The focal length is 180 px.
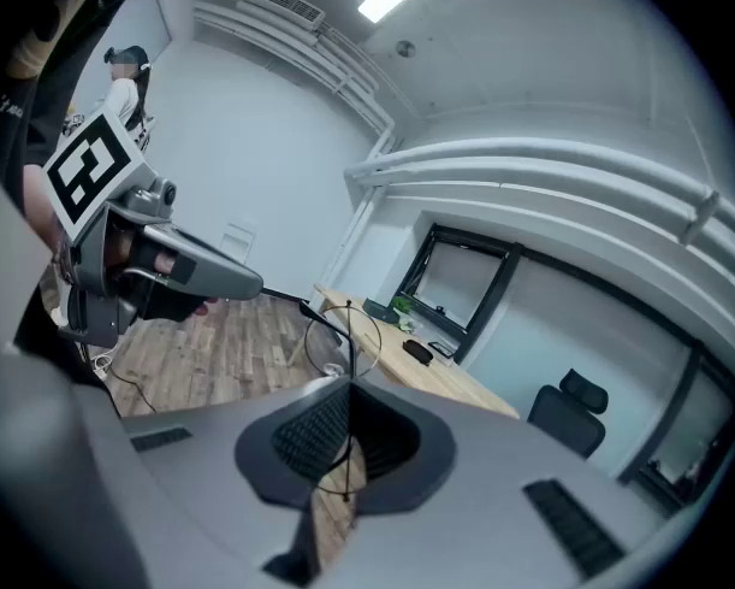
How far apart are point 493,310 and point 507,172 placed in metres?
1.02

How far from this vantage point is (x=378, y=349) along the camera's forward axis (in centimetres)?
76.0

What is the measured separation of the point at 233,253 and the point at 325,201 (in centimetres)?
131.4

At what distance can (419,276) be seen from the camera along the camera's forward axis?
6.816 ft

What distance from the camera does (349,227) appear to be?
2.25m

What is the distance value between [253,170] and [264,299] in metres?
1.60

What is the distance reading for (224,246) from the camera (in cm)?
173.4

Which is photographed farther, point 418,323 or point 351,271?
point 351,271

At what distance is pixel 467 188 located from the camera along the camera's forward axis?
133.3cm

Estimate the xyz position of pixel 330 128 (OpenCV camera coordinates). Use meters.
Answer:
(-0.442, -2.075, 1.749)

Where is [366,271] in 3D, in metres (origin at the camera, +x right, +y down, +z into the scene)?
(-0.014, -0.271, 2.137)

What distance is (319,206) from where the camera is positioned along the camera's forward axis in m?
2.14

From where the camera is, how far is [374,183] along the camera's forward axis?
2.01 meters

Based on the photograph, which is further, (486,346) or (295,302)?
(295,302)

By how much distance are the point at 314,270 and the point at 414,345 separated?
1.91 meters

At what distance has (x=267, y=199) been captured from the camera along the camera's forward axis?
5.904 ft

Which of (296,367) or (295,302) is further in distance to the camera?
(295,302)

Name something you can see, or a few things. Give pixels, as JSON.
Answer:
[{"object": "thin wire glasses", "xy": [350, 343]}]
